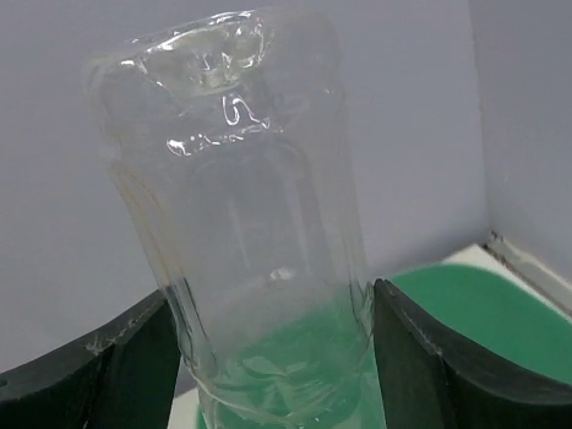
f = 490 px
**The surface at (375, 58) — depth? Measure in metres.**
0.533 m.

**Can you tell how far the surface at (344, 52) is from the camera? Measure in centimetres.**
52.1 cm.

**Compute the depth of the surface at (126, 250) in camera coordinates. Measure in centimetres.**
55.0 cm.

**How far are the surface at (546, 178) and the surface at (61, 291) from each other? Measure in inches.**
22.5 in.

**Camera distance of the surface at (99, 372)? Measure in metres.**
0.085 m.

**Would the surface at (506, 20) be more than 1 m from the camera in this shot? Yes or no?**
No.

